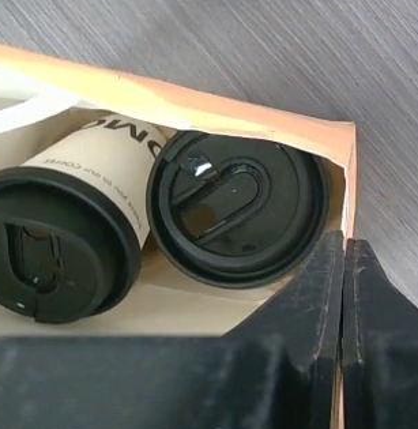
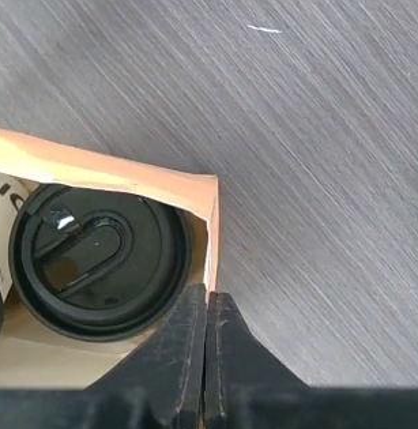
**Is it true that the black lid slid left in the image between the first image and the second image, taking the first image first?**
Yes

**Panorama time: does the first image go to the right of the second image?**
No

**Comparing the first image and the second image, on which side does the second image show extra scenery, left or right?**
Right

